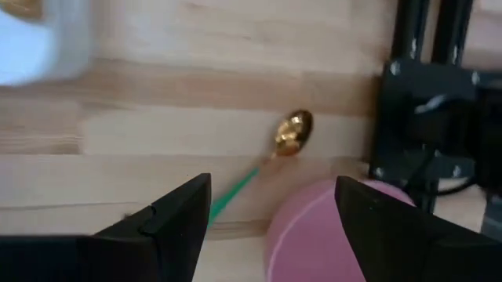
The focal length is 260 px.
> Align with the green-handled spoon at pixel [292, 131]: left or right? Tell me briefly.
Right, no doubt.
> What's the approach distance from the fingertips to the green-handled spoon at pixel [292, 131]? Tell me briefly.
I'd say 14.7 cm.
